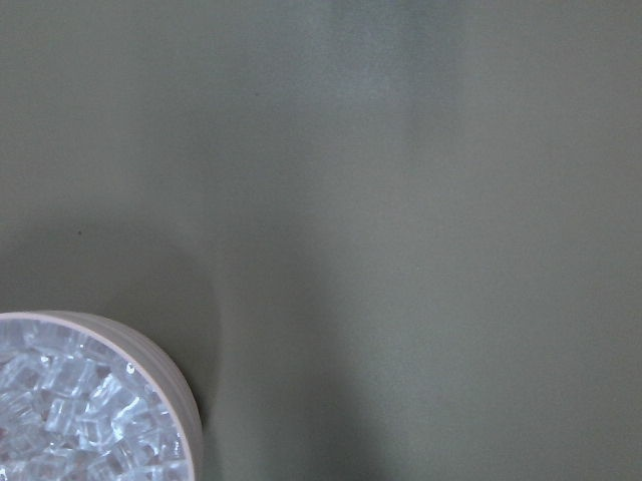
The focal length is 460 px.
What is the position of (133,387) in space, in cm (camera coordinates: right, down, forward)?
(-12.3, 9.7, 30.4)

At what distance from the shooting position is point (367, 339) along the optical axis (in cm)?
34.8

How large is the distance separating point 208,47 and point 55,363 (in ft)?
0.791

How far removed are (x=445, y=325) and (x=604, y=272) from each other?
4.65 inches

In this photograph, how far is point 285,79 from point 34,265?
0.795 ft

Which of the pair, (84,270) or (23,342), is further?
(84,270)

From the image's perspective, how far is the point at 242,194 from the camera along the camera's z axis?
346 mm

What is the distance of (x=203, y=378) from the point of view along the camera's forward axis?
36.0 centimetres

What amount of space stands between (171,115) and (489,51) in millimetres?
233

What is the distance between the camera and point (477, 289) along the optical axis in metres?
0.339

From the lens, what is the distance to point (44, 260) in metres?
0.362

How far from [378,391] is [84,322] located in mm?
209

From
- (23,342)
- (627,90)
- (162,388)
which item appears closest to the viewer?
(162,388)

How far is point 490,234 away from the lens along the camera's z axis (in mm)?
335

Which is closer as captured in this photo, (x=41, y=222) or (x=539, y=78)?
(x=539, y=78)

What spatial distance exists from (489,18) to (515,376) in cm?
25.7

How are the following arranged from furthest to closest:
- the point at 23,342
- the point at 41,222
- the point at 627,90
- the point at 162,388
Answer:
1. the point at 41,222
2. the point at 627,90
3. the point at 23,342
4. the point at 162,388

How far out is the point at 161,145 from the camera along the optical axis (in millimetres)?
347

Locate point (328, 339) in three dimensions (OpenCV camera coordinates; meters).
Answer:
(0.005, 0.076, 0.350)

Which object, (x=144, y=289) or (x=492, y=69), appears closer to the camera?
(x=492, y=69)

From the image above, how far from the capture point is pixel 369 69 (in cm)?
33.1

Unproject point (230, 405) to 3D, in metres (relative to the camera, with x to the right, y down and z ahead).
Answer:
(-0.071, 0.129, 0.360)

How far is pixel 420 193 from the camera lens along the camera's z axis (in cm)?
33.6
